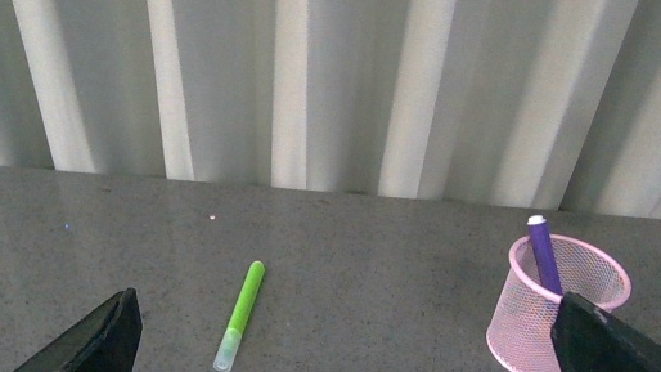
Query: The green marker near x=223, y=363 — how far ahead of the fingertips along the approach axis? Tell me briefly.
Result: 22.7 cm from the fingertips.
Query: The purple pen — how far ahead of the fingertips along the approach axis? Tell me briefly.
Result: 28.4 cm from the fingertips.
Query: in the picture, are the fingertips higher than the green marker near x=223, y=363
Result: Yes.
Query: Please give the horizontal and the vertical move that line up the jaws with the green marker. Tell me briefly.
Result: Just 6.9 cm to the left and 25.9 cm down.
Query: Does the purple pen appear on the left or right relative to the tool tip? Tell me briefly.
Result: I'd say right.
